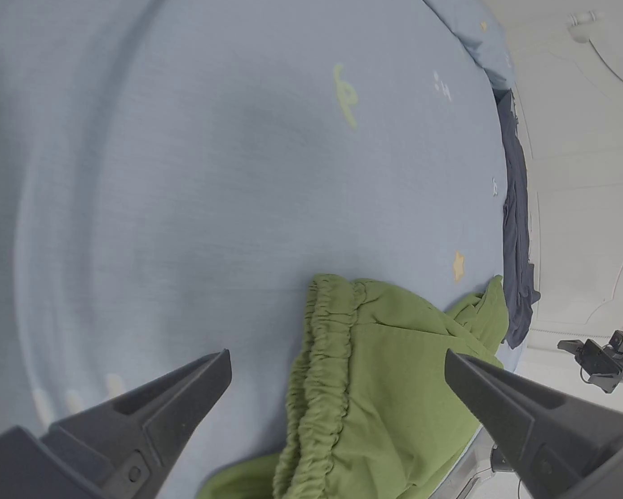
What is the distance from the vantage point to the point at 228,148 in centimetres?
10.6

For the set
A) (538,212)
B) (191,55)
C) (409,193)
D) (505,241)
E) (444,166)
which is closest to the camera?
(191,55)

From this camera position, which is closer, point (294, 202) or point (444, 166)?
point (294, 202)

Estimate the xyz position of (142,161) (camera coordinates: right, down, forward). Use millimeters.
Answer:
(-73, -36, 85)

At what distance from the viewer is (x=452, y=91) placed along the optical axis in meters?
0.262

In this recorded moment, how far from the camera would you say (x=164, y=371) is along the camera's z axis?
8.9 centimetres

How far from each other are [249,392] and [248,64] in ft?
0.582

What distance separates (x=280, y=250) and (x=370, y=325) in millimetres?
68

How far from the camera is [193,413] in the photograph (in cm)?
6.5

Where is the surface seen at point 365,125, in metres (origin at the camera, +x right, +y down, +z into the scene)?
(0.039, -0.093, 0.158)

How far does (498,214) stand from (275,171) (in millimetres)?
452

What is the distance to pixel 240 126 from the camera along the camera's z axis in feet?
0.357

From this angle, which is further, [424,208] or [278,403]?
[424,208]

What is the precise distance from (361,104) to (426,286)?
17.0cm

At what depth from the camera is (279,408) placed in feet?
0.395

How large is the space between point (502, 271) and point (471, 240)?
0.205 meters

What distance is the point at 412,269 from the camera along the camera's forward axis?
18.9cm

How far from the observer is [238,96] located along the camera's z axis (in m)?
0.107

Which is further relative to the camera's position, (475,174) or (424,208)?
(475,174)

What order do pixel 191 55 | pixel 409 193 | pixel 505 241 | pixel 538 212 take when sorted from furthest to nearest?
pixel 538 212, pixel 505 241, pixel 409 193, pixel 191 55

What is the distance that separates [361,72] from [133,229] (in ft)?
0.622

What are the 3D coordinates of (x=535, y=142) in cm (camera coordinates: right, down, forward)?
(86.1, -41.8, 60.6)

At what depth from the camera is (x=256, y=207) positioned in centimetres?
11.5
